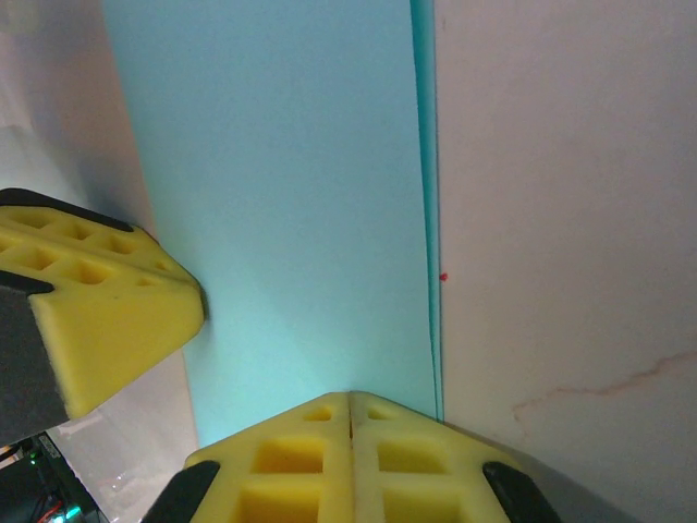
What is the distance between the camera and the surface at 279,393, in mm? 114 millimeters
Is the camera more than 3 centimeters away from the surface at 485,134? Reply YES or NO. YES
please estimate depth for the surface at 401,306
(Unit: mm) 78 millimeters
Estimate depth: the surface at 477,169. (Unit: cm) 6.2 centimeters
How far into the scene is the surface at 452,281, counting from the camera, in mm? 69 millimeters
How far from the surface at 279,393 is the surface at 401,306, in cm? 5.3 centimeters
